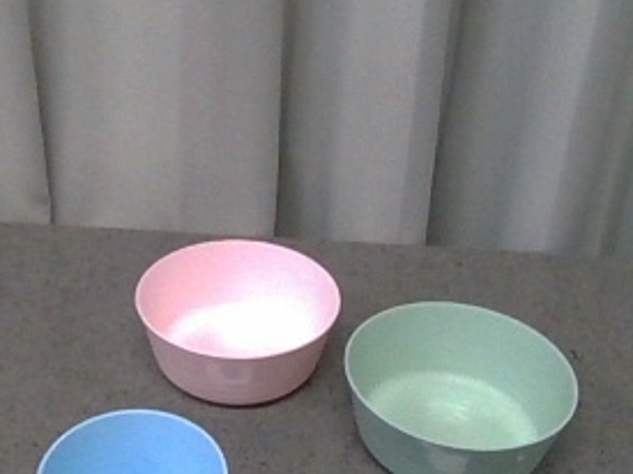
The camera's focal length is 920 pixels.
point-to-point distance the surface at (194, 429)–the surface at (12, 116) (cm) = 35.2
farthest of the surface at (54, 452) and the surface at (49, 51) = surface at (49, 51)
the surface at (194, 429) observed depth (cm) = 38.4
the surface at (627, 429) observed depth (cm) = 53.7
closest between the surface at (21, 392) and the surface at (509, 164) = surface at (21, 392)
